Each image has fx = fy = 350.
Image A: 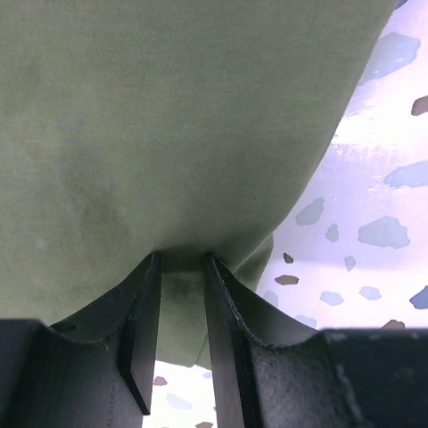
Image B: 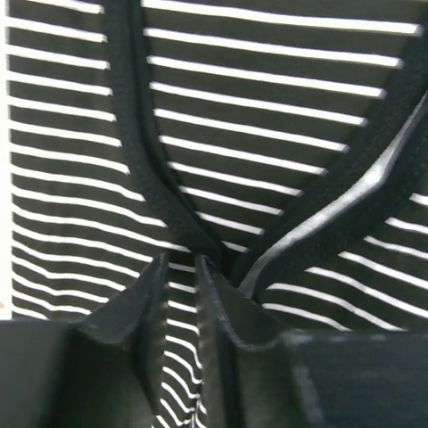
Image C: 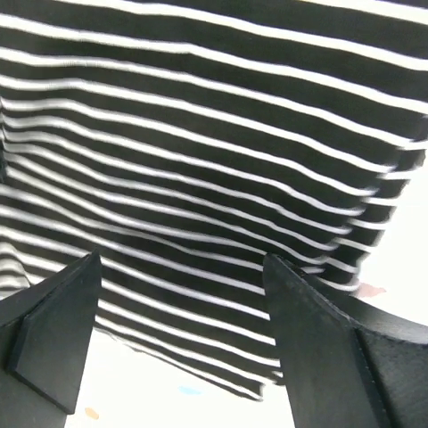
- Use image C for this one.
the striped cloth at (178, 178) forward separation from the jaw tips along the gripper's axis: 2.5 centimeters.
